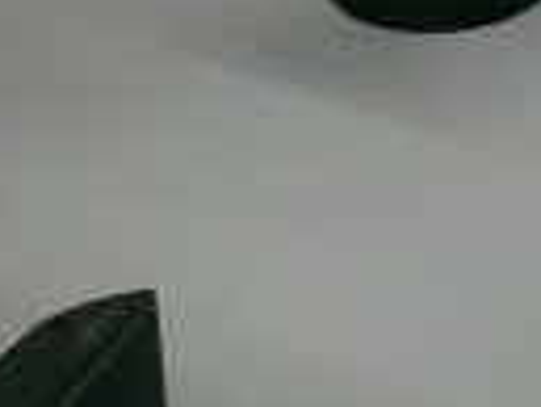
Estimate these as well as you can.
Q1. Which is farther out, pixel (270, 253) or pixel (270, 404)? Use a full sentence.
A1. Of pixel (270, 253) and pixel (270, 404), the one with the larger depth is pixel (270, 253).

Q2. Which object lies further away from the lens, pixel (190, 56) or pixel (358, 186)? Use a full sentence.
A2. Of the pair pixel (190, 56) and pixel (358, 186), the one farther out is pixel (190, 56).

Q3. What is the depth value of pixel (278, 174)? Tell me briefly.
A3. The distance from the camera to pixel (278, 174) is 256 millimetres.

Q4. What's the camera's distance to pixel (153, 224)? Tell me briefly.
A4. The z-distance from the camera to pixel (153, 224) is 249 millimetres.

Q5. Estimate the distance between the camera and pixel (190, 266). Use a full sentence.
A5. As far as I can tell, pixel (190, 266) is 233 millimetres from the camera.

